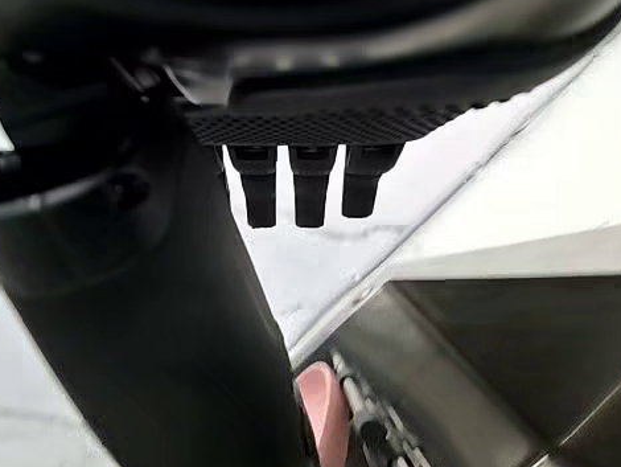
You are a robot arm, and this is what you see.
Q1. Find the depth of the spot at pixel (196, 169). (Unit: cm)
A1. Close to 5.6 centimeters.

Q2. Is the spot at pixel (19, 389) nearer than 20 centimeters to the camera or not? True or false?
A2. False.

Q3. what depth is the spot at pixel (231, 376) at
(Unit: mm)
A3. Roughly 64 millimeters.

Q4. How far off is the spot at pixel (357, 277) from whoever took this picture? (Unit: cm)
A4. Its depth is about 51.4 centimeters.

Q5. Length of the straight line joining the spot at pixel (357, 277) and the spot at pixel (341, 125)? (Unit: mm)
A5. I'd say 451 millimeters.

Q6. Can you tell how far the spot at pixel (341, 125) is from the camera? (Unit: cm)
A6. The spot at pixel (341, 125) sits about 7.3 centimeters away.

